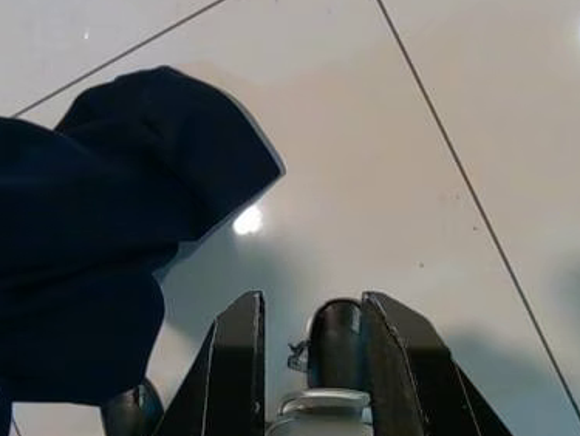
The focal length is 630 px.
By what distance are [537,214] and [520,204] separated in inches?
0.72

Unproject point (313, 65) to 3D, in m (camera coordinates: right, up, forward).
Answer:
(0.024, 0.160, 0.662)

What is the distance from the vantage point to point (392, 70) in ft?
2.127

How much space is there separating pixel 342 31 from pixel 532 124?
8.36 inches

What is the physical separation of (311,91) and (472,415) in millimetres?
604

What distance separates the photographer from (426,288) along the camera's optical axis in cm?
63.8

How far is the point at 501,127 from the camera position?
630 millimetres

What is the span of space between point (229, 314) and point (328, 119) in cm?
57.6

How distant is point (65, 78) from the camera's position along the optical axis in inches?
28.33

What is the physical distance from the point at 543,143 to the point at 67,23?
1.758ft

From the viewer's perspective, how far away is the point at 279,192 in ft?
2.191

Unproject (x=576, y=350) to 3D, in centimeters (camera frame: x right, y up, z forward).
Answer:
(27.5, -12.8, 61.2)

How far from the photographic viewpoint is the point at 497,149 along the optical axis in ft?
2.065

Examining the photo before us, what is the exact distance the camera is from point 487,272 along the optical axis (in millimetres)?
629

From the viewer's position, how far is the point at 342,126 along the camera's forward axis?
2.152 feet

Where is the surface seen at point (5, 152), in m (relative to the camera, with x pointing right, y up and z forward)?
(-0.202, 0.047, 0.436)

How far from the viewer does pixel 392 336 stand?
0.093 meters
